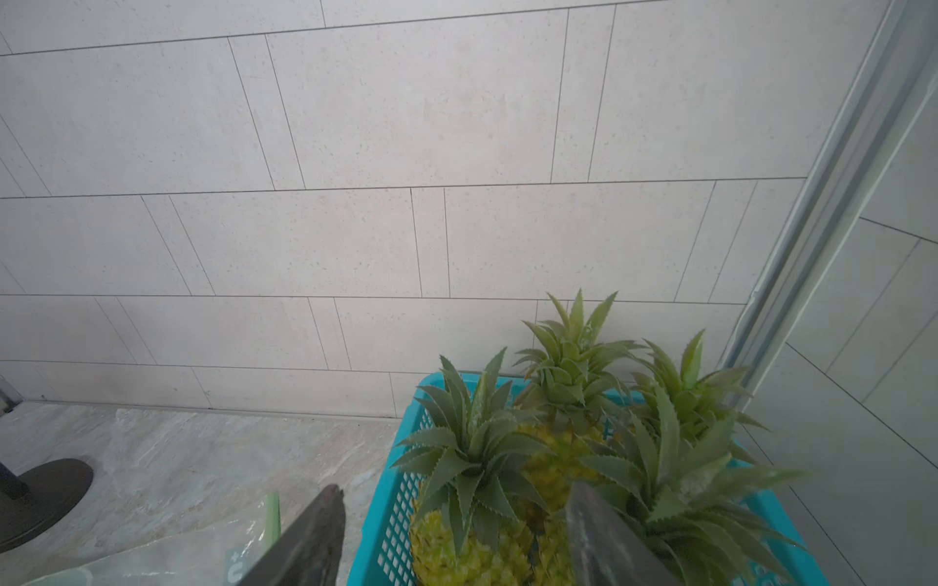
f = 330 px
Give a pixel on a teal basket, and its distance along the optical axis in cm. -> (391, 527), 31.1 centimeters
